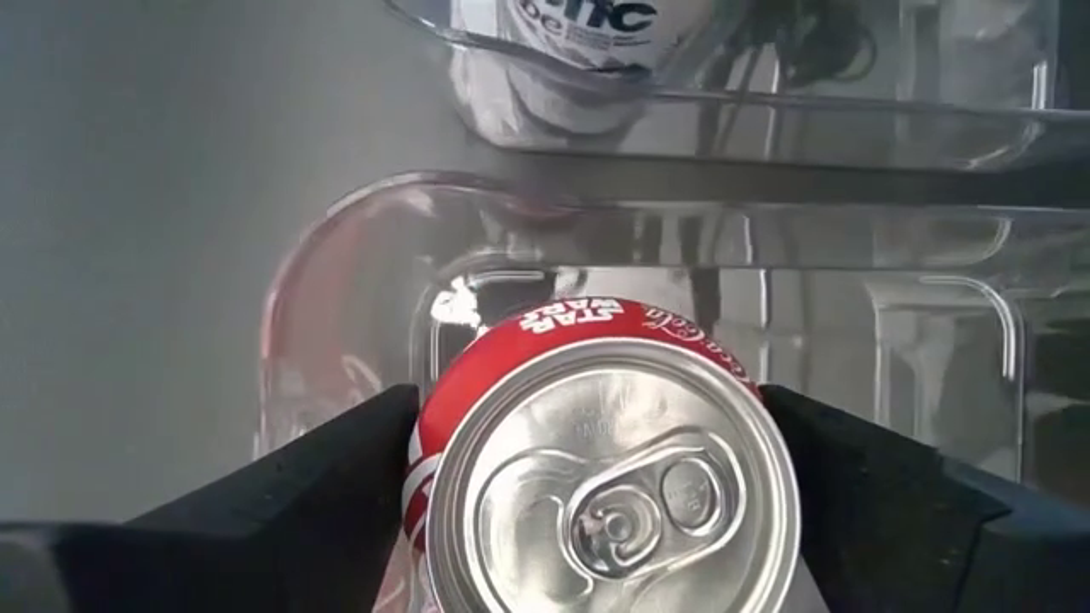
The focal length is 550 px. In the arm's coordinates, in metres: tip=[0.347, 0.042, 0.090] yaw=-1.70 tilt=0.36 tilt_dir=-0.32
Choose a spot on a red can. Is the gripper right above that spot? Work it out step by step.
Red can: pixel (605, 486)
Spot straight below the gripper: (601, 408)
Gap right in the image ≈ -0.004 m
Gap up in the image ≈ -0.006 m
Image right, in the arm's axes = (cos(yaw), sin(yaw)) = (cos(-1.70), sin(-1.70)) = (-0.129, -0.992)
Image up, in the arm's axes = (-sin(yaw), cos(yaw)) = (0.992, -0.129)
Move = gap right × image right + gap up × image up = -0.004 × (-0.129, -0.992) + (-0.006) × (0.992, -0.129) = (-0.005, 0.005) m
New position = tip + move = (0.347, 0.042) + (-0.005, 0.005) = (0.342, 0.047) m
Length of the move = √((-0.005)² + 0.005²) = 0.007 m
Lined up (within 0.02 m)? 0.007 < 0.02, so yes
